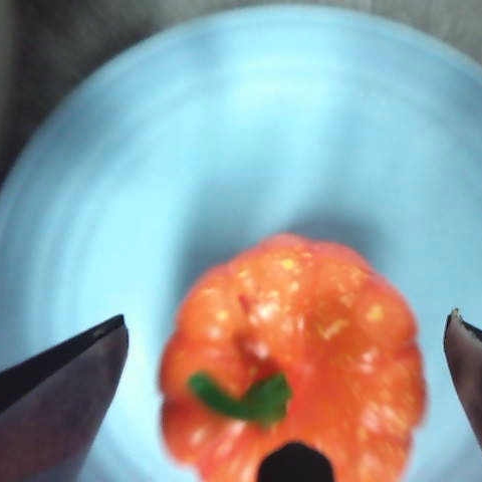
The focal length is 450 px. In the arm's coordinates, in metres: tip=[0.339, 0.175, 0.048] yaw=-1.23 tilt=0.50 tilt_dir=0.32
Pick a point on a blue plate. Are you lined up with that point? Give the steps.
Blue plate: pixel (250, 125)
Going straight down, the gripper lands at: (287, 327)
Gap right in the image ≈ -0.014 m
Gap up in the image ≈ 0.074 m
Image right, in the arm's axes = (cos(yaw), sin(yaw)) = (cos(-1.23), sin(-1.23)) = (0.334, -0.942)
Image up, in the arm's axes = (-sin(yaw), cos(yaw)) = (0.942, 0.334)
Move = gap right × image right + gap up × image up = -0.014 × (0.334, -0.942) + 0.074 × (0.942, 0.334) = (0.065, 0.038) m
Goal = tip + move = (0.339, 0.175) + (0.065, 0.038) = (0.404, 0.213) m
Distance to move = √(0.065² + 0.038²) = 0.075 m
Lined up (within 0.02 m)? 0.075 ≥ 0.02, so no
